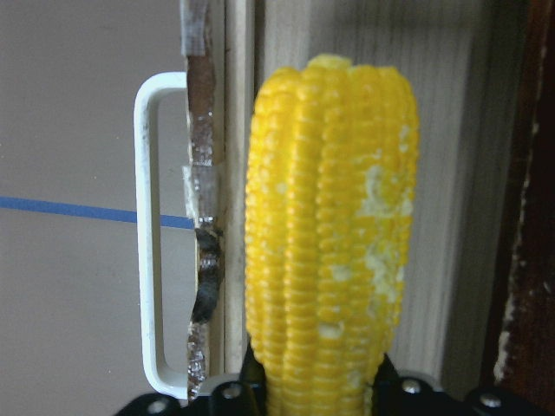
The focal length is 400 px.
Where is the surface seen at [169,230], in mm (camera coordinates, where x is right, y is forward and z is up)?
(-97, 353, -19)

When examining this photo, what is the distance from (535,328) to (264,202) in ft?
0.362

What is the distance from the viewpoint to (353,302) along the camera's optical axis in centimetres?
11.6

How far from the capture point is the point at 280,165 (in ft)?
0.358

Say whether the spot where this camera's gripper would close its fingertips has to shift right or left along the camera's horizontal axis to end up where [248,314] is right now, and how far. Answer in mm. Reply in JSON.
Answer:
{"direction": "left", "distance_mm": 22}

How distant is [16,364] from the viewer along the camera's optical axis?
0.374m

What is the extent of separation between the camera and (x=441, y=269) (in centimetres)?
18.4

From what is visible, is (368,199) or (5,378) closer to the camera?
(368,199)

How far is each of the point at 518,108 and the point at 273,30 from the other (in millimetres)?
100

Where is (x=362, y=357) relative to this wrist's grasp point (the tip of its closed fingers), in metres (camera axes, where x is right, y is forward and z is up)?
(0.013, -0.038, 0.013)

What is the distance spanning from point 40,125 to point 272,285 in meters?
0.313

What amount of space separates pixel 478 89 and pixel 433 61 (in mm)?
24

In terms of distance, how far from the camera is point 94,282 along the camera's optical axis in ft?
1.186

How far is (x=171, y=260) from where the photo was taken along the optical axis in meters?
0.357

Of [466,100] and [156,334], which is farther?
[156,334]

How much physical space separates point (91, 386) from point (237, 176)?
12.62 inches

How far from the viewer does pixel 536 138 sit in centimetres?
13.3

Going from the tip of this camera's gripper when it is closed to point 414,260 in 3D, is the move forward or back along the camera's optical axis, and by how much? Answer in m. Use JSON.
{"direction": "forward", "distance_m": 0.034}

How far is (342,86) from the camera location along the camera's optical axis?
0.107 m

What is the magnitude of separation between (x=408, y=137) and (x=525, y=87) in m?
0.056

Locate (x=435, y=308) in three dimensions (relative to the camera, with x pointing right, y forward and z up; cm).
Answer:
(7.3, 18.7, -4.6)

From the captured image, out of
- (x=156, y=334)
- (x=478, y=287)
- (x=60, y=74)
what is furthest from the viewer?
(x=60, y=74)

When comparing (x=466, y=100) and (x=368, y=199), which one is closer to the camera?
(x=368, y=199)

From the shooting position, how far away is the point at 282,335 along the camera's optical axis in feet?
0.395

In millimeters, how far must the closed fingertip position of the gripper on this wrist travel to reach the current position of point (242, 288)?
41

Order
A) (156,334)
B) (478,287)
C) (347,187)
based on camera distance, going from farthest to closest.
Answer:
(156,334) > (478,287) > (347,187)

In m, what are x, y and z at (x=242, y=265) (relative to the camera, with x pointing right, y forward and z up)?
(-0.016, 0.175, -0.024)
